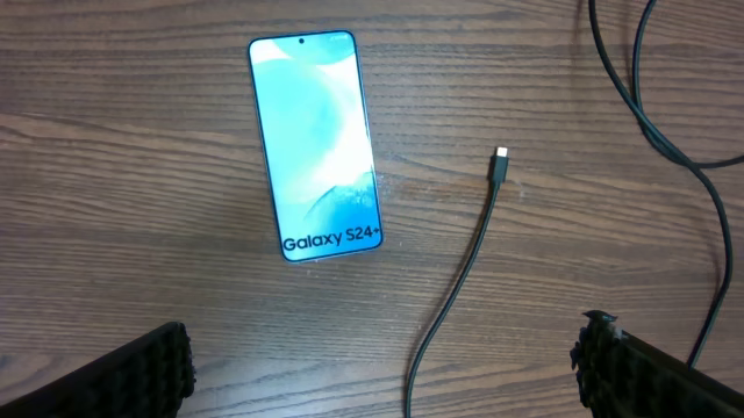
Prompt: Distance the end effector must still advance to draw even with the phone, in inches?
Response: 7.4 in

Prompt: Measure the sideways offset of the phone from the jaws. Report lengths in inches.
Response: 1.5 in to the left

